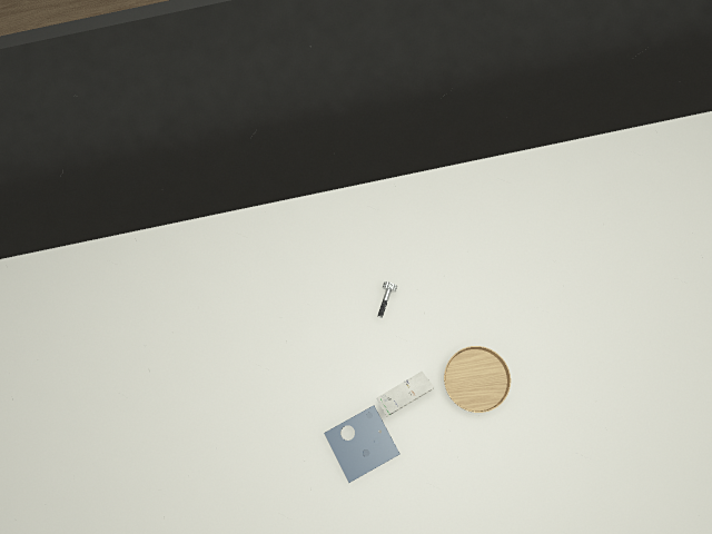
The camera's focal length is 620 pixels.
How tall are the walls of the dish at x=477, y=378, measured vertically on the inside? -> 1.6 cm
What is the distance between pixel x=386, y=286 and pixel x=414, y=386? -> 16.6 cm
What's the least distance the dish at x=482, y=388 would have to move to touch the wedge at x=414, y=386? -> 1.8 cm
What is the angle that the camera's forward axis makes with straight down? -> 16°
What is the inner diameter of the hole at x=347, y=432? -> 2.3 cm
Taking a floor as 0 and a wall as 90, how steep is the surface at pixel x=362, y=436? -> 0°
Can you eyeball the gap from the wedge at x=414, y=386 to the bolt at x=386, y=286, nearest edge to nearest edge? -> 10.5 cm
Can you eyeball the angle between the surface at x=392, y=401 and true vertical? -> 40°
